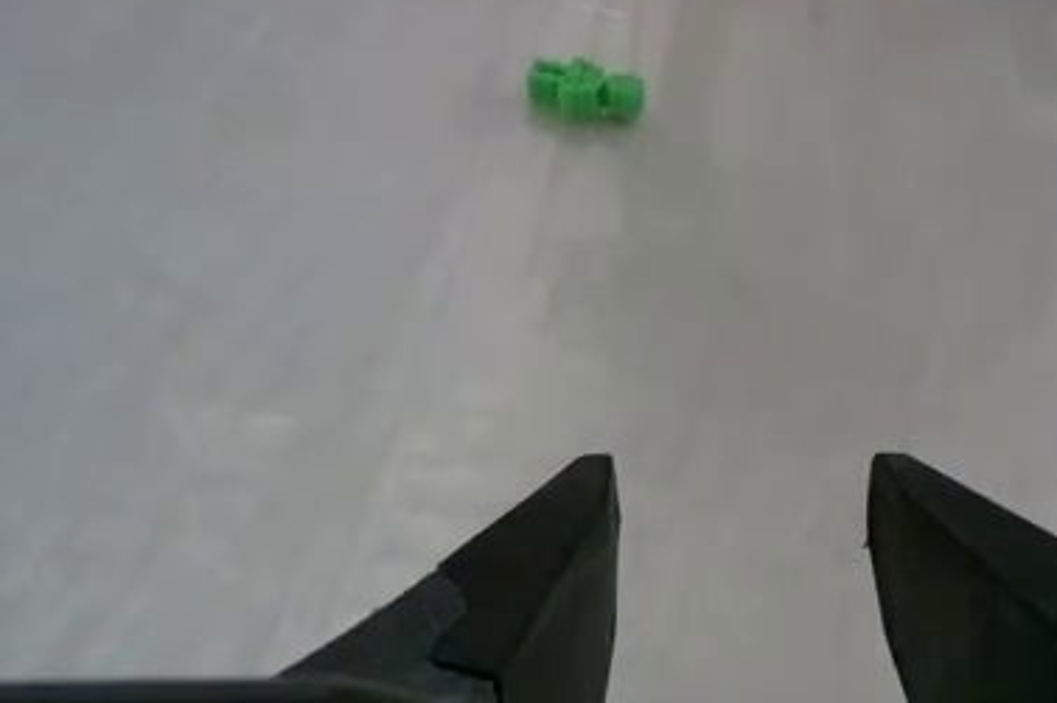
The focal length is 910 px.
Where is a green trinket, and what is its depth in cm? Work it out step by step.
Pixel: (584, 93)
Edge pixels: (527, 86), (644, 97)
Size in pixels = sqrt((644 - 527)^2 + (97 - 86)^2) = 118 px
Actual size ≈ 3.4 cm
Distance from the camera = focal length * actual size / size in pixels = 910 * 3.4 / 118 = 26.2 cm
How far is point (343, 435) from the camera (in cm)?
18.7
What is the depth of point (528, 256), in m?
0.23
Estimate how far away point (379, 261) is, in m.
0.22
